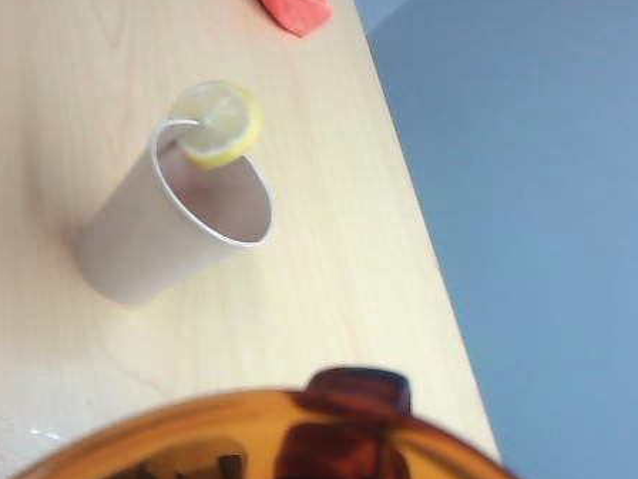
**Question:** Say someone nudges the cup seen at (174, 218) straight toward the middle of the picture. Would it slide left or right?
**Answer:** right

**Question:** Which image half, left or right, should the arm drop a lid in so it is on the other side from the cup seen at (174, 218)?
**Answer:** right

